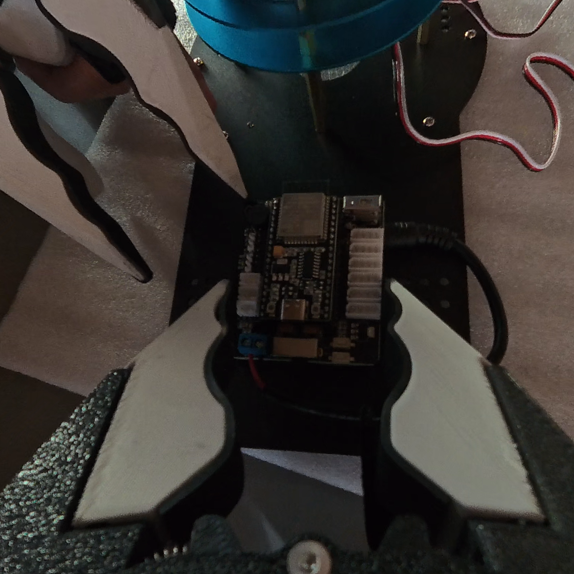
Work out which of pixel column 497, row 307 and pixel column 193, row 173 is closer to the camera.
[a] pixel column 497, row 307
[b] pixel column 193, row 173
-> a
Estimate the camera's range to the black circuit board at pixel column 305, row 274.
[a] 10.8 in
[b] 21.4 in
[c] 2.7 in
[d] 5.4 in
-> d
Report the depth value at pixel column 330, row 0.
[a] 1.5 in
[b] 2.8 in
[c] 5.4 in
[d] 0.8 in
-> c
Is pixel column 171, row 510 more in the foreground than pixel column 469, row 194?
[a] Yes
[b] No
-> a
